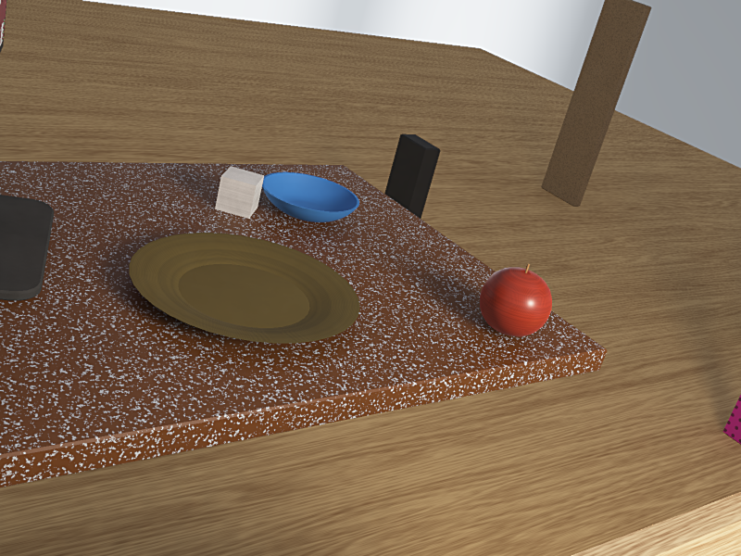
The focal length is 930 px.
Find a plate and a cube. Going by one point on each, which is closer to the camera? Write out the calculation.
Plate: at (244, 287), depth ≈ 96.9 cm
Cube: at (239, 192), depth ≈ 113.8 cm
Comparison: 96.9 < 113.8
Closer: plate
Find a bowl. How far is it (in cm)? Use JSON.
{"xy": [308, 196], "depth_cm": 125.1}
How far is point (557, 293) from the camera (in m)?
3.064
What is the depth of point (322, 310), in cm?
95.5
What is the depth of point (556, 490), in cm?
203.5
